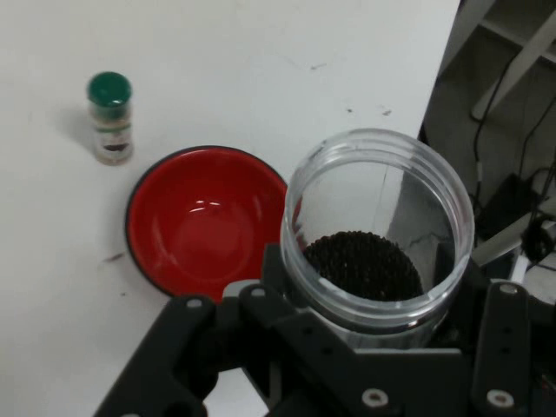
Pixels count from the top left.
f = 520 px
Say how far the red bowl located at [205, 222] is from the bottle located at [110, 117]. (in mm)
132 mm
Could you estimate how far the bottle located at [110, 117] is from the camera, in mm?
458 mm
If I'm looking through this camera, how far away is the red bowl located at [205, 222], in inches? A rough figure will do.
20 in
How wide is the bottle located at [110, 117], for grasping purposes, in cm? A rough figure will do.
4 cm
